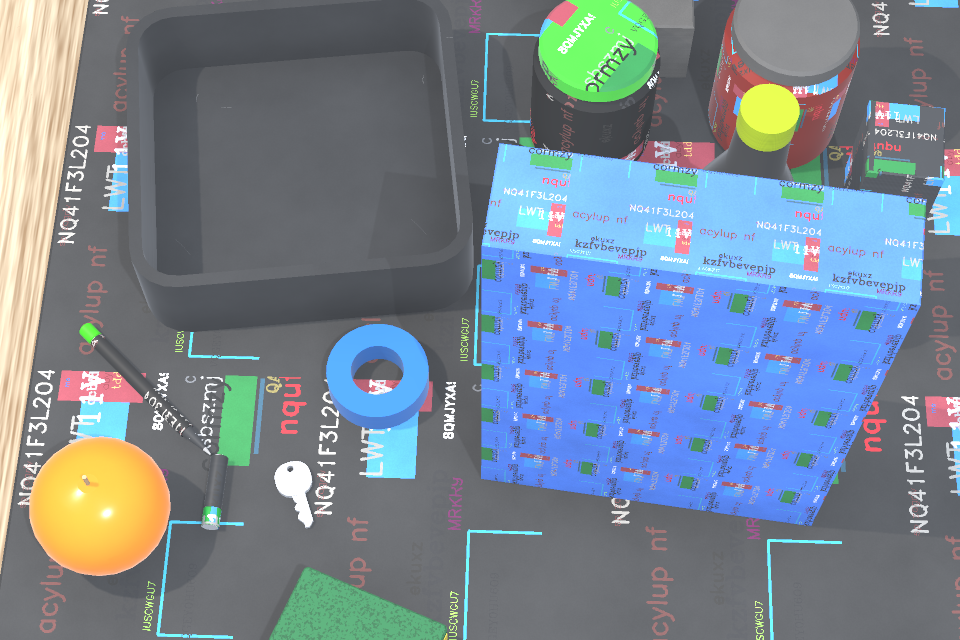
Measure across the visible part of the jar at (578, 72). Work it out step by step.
Physical size ≈ 7.5 cm
Edge pixels: (533, 67), (656, 83)
Size in the image = √((656 - 533)² + (83 - 67)²) = 124 px
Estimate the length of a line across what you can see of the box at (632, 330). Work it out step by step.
Physical size ≈ 19.5 cm
Edge pixels: (482, 311), (890, 365)
Size in the image = √((890 - 482)² + (365 - 311)²) = 412 px
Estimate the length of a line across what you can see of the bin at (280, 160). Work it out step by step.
Physical size ≈ 20.4 cm
Edge pixels: (128, 174), (464, 145)
Size in the image = √((464 - 128)² + (174 - 145)²) = 337 px
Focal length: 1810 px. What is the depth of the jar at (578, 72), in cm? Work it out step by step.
Distance from the camera = focal length × physical size / size in the image = 1810 × 7.5 / 124 = 109.5 cm
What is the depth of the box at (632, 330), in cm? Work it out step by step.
Distance from the camera = focal length × physical size / size in the image = 1810 × 19.5 / 412 = 85.7 cm
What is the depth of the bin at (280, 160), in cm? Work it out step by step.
Distance from the camera = focal length × physical size / size in the image = 1810 × 20.4 / 337 = 109.6 cm
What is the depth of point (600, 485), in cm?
105.4
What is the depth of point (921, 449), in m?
1.083
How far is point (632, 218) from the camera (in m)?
0.815
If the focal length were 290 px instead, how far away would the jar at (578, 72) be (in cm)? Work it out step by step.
Distance from the camera = focal length × physical size / size in the image = 290 × 7.5 / 124 = 17.5 cm
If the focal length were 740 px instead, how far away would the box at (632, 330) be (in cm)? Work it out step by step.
Distance from the camera = focal length × physical size / size in the image = 740 × 19.5 / 412 = 35.0 cm
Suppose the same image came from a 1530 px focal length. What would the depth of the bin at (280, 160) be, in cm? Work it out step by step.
Distance from the camera = focal length × physical size / size in the image = 1530 × 20.4 / 337 = 92.6 cm
